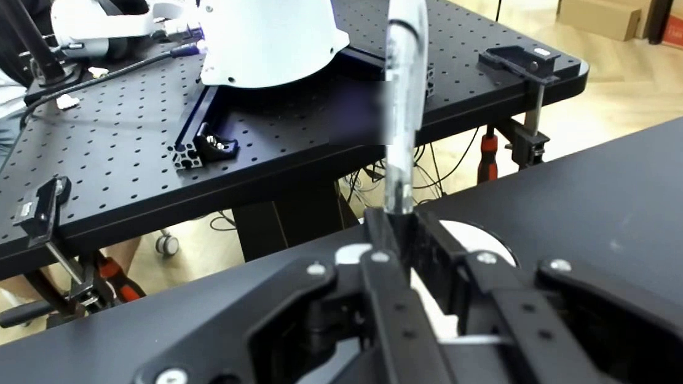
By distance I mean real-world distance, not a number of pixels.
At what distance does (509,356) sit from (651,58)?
2537 mm

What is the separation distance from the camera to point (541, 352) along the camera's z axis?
85mm

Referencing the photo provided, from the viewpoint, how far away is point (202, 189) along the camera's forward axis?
17.04 inches

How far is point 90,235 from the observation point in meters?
0.420

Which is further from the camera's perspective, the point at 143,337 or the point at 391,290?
the point at 143,337

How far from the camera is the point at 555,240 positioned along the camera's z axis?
1.304ft

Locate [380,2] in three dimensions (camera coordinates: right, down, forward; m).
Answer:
(0.066, -0.326, 0.777)

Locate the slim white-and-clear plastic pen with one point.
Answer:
(404, 100)

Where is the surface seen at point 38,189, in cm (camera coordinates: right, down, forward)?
(-27.8, -0.2, 40.3)

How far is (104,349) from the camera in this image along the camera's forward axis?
1.240ft

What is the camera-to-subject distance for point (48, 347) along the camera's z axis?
38.8 cm

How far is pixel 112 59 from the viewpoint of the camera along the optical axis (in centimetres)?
73.6

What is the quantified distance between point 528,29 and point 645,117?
998 mm

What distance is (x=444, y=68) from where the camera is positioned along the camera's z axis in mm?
539

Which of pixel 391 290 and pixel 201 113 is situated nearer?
pixel 391 290

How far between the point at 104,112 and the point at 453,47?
1.530 feet

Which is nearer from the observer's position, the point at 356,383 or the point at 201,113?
the point at 356,383

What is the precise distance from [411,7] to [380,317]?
4.27 inches
